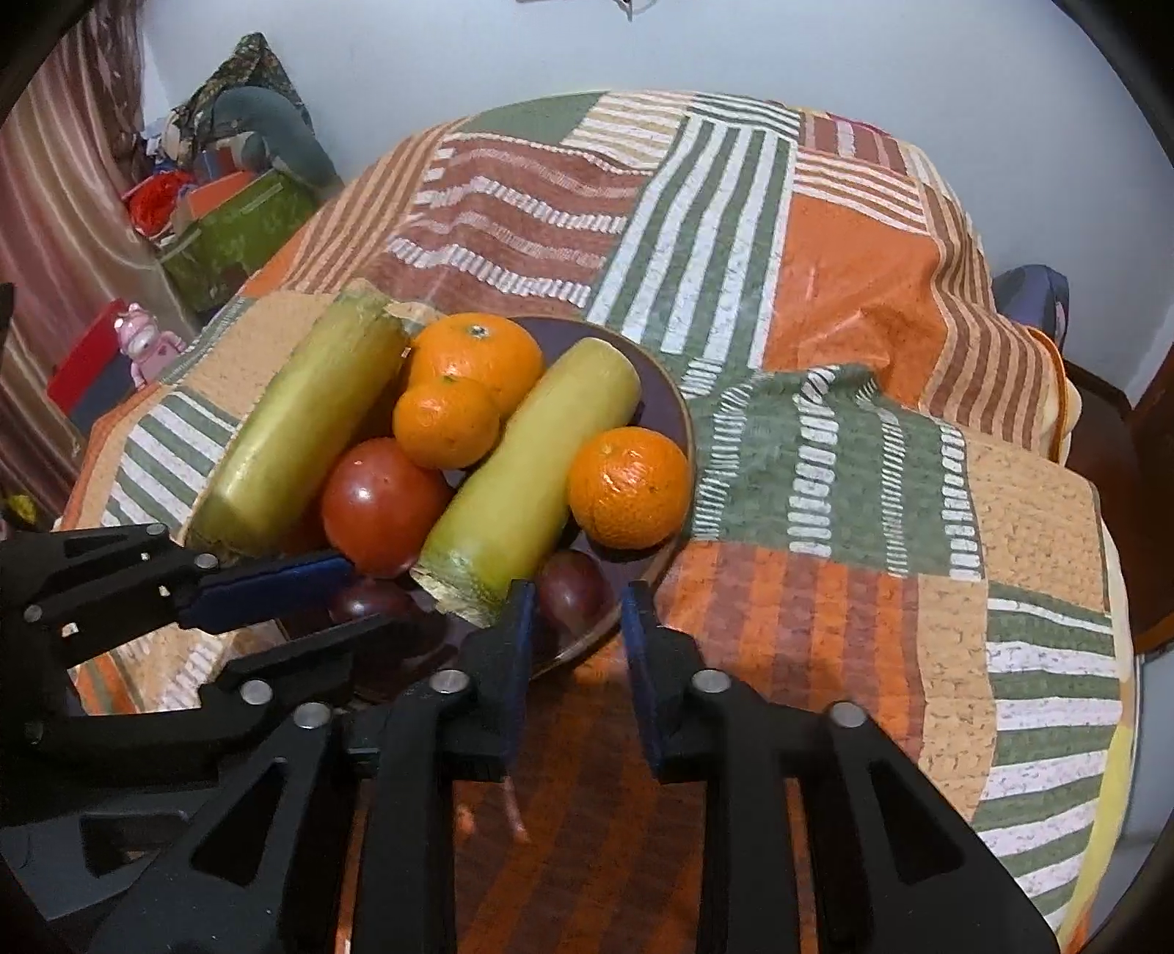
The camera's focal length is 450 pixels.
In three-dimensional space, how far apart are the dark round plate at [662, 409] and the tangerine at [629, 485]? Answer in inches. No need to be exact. 2 inches
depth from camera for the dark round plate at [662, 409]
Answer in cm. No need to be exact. 17 centimetres
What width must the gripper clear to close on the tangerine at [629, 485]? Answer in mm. 36 millimetres
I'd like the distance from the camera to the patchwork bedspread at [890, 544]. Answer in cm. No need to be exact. 13 centimetres
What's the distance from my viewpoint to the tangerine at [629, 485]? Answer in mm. 124 millimetres
